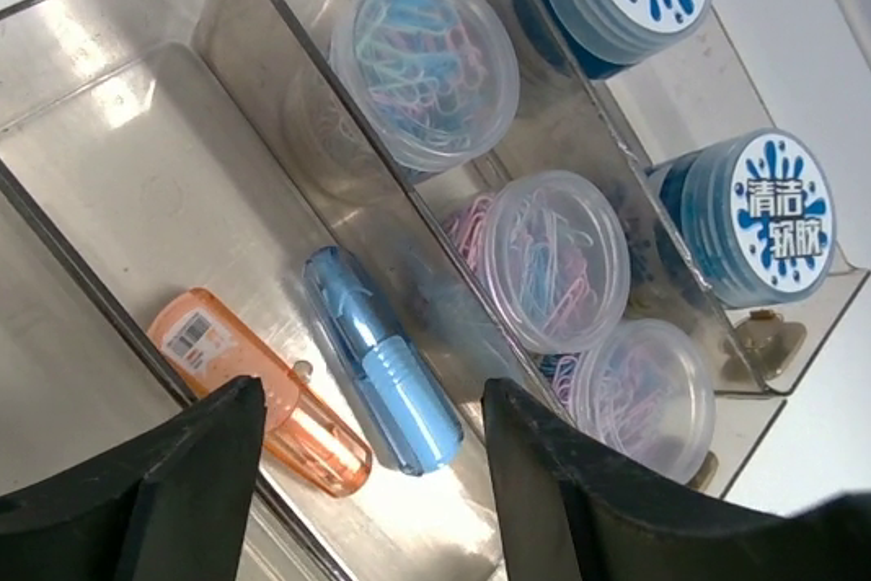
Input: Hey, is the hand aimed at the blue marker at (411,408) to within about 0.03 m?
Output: No.
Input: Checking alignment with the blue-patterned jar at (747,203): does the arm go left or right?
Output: right
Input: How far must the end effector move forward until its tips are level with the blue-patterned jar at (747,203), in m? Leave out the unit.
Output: 0.088
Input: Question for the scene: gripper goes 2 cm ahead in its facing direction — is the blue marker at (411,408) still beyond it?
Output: Yes.
